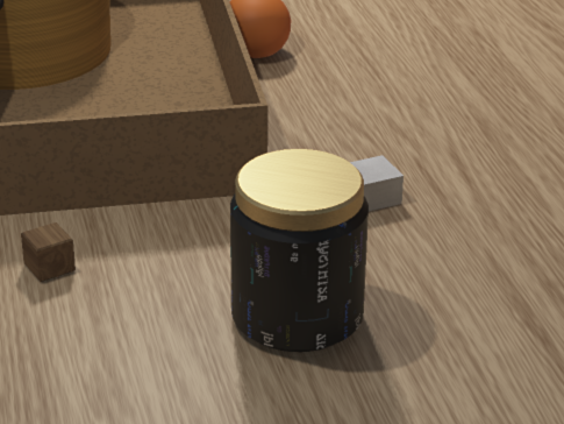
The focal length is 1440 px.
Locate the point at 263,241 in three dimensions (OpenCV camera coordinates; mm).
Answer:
(-11, 18, 883)

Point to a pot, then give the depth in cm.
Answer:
(20, 18), 120.3 cm

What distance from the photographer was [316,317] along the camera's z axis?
2.976 feet

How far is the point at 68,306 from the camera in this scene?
0.967 m

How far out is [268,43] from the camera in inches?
50.13

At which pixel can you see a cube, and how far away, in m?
(48,252), 0.983 m

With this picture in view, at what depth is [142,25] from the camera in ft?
4.448

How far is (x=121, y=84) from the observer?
1.248 m

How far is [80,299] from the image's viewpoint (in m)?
0.974

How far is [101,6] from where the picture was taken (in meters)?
1.260

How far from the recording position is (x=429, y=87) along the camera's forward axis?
4.112 feet

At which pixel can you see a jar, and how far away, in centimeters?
(298, 249), 87.9 centimeters

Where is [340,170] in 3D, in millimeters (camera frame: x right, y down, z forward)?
(37, -26, 913)
